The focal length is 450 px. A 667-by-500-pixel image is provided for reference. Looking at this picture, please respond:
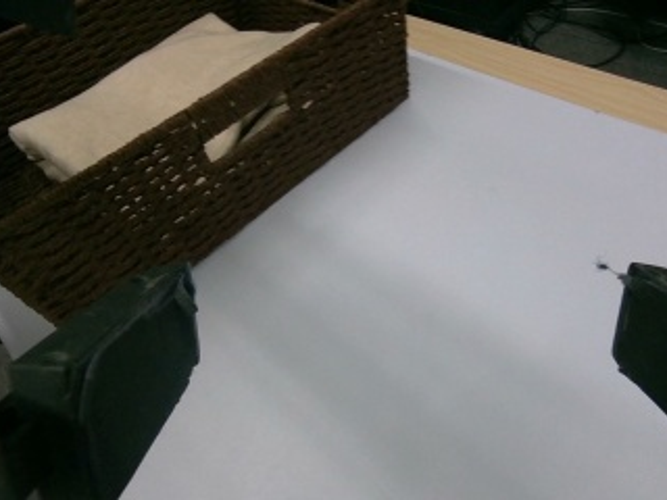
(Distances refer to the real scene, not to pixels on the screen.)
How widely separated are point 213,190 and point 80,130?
0.171 m

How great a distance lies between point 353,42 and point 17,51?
0.314m

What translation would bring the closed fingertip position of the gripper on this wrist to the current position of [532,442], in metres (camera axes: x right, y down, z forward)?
(0.100, 0.104, 0.143)

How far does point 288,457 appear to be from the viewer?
0.903 feet

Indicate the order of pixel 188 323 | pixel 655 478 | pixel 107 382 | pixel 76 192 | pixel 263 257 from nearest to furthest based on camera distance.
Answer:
pixel 107 382 → pixel 188 323 → pixel 655 478 → pixel 76 192 → pixel 263 257

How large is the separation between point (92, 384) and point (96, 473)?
0.041 ft

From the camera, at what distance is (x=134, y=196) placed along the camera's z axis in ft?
1.017

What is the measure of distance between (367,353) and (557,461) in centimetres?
12.9

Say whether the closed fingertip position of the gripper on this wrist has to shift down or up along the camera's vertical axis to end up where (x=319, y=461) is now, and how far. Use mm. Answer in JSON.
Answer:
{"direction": "down", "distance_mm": 118}

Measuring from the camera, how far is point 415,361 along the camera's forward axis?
297mm

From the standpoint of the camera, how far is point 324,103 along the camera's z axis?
38.9cm

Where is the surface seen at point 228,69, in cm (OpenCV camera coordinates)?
(-10.2, -17.6, 44.7)

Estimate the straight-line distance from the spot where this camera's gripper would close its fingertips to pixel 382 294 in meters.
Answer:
0.224

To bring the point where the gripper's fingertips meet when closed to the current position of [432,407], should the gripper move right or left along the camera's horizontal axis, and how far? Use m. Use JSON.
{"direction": "right", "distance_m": 0.045}

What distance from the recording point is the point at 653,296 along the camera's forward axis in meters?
0.073

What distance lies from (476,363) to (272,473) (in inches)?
5.65

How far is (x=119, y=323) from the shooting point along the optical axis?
70 mm

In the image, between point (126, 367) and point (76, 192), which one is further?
point (76, 192)

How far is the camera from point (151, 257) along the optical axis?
1.125 feet

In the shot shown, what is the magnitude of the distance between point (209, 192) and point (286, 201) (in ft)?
0.251

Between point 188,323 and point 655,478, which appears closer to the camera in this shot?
point 188,323

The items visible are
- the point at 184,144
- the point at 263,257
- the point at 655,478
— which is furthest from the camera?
the point at 263,257

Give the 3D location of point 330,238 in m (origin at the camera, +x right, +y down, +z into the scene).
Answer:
(-0.002, -0.009, 0.373)

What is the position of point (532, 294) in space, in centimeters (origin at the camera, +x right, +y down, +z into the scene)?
(14.1, 3.2, 31.1)

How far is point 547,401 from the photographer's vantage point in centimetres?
26.7

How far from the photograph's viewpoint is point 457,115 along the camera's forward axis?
0.442 m

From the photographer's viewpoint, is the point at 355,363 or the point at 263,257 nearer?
the point at 355,363
